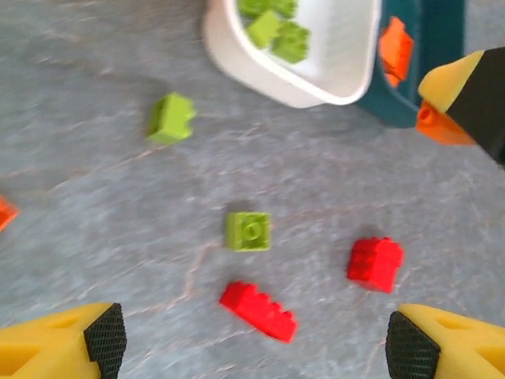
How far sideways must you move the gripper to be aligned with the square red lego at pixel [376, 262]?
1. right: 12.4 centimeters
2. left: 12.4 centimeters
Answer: 1
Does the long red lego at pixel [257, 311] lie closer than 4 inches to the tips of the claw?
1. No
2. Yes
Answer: 1
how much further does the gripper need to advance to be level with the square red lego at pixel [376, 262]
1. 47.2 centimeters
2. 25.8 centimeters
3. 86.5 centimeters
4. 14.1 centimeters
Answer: 2
